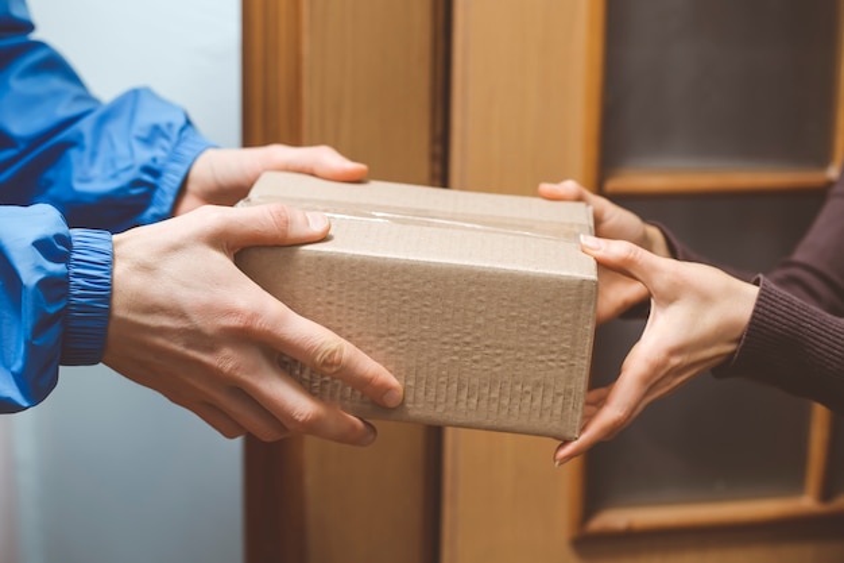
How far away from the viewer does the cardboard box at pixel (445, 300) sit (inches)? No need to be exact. 32
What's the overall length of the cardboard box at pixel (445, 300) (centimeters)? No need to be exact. 20
